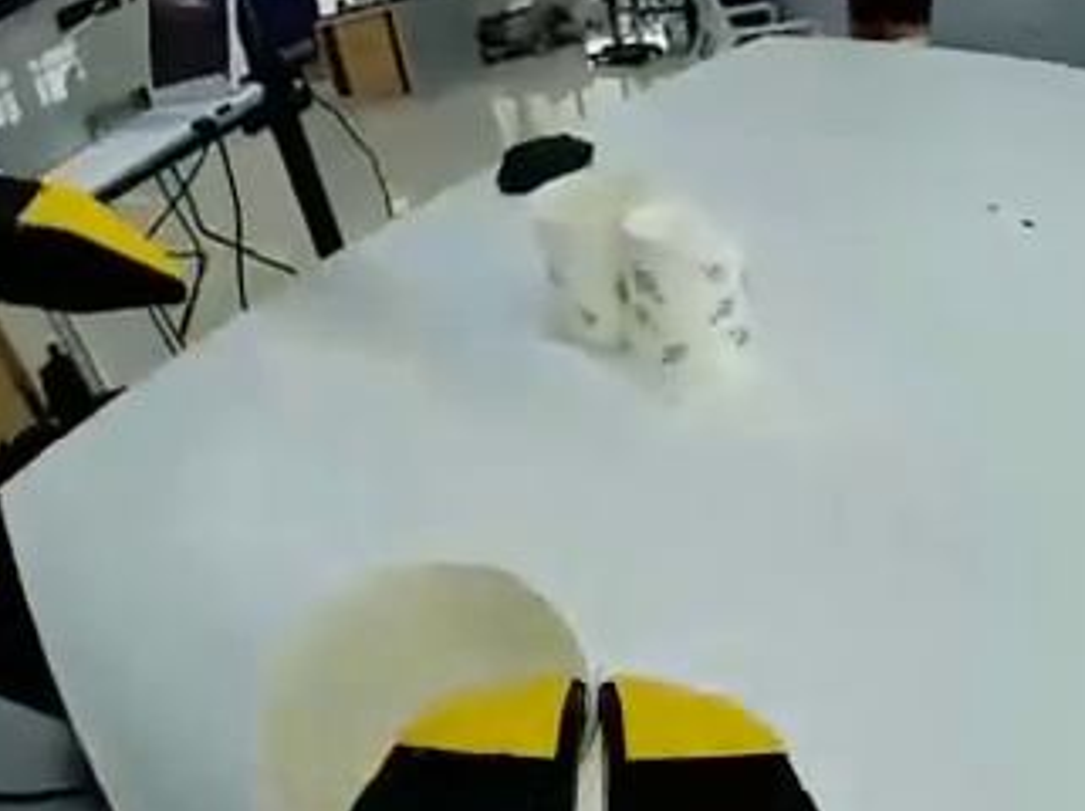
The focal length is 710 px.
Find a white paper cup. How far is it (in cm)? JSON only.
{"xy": [576, 211], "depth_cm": 36.6}
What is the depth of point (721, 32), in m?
2.173
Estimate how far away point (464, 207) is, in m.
0.637
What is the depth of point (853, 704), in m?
0.200
